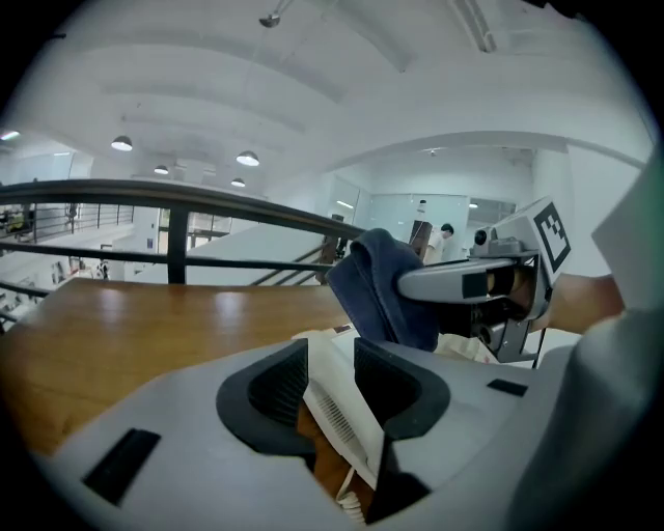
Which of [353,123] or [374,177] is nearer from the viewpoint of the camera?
[353,123]

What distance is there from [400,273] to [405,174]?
4.861 metres

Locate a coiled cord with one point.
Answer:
(351, 505)

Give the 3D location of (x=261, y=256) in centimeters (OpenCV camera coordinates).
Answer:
(-97.2, -12.3, 198.4)

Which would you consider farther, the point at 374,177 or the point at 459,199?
the point at 374,177

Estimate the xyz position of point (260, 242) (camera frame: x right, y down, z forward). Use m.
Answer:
(-0.988, -0.319, 1.974)

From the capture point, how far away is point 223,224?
13.637 feet

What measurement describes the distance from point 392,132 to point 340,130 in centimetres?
136.7

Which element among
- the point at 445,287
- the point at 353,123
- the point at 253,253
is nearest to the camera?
the point at 445,287

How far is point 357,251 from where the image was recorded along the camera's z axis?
14.4 cm

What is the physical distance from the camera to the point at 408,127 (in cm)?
163.7

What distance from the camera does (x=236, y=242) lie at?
5.790 ft

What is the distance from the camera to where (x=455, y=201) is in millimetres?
3029

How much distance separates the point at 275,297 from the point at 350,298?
1.271 ft

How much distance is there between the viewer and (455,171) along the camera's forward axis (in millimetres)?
2853

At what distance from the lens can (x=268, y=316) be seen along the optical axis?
359 mm

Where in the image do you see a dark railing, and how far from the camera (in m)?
(206, 197), 0.394 m

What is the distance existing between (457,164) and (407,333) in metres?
4.620

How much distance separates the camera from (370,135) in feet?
6.938
